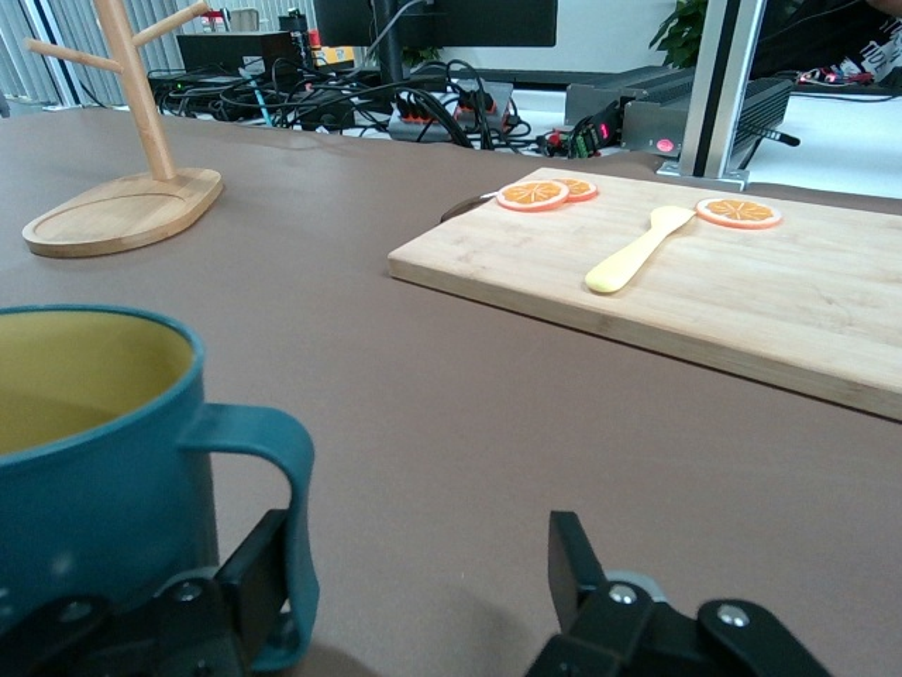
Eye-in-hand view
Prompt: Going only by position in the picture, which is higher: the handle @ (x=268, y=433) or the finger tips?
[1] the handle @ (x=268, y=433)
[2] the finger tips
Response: [1] the handle @ (x=268, y=433)

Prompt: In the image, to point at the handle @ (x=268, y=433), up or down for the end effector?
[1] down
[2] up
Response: [2] up

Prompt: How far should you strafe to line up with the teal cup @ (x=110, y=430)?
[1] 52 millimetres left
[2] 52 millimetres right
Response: [1] 52 millimetres left

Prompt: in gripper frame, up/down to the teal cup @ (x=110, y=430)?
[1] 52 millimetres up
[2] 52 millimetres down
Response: [1] 52 millimetres up

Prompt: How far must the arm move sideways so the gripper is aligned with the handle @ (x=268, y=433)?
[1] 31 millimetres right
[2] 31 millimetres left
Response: [2] 31 millimetres left

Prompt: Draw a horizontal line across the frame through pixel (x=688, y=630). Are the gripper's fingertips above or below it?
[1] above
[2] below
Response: [1] above

